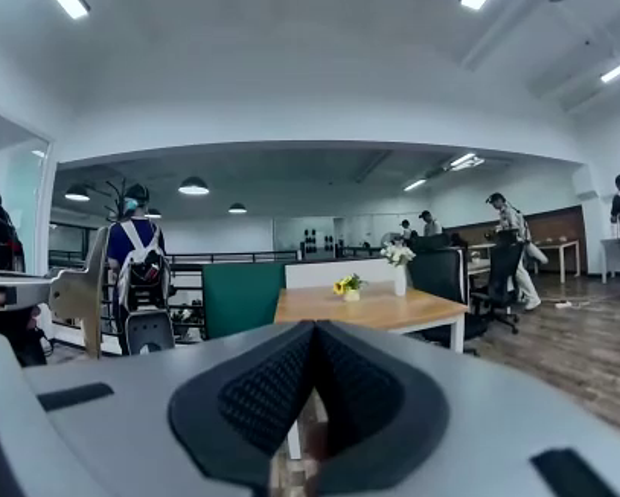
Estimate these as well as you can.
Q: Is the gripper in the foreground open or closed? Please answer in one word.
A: Closed
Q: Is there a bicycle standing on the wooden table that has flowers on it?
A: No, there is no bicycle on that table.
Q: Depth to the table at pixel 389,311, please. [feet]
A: Estimated at 4.0 ft.
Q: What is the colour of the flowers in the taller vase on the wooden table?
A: The flowers in the taller vase are white.
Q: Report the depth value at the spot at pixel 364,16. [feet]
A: I'd estimate 6.0 ft.
